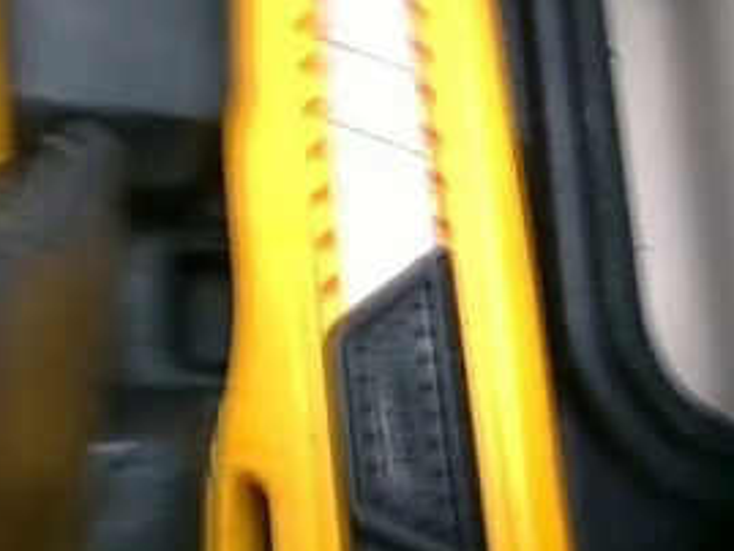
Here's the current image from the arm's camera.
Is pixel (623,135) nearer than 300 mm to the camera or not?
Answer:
Yes
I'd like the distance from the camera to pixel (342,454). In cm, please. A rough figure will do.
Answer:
10 cm
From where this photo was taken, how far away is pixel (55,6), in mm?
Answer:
114 mm
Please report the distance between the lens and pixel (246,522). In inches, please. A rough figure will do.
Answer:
4 in
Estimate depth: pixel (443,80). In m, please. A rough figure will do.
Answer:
0.12 m
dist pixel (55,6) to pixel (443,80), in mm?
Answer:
42 mm
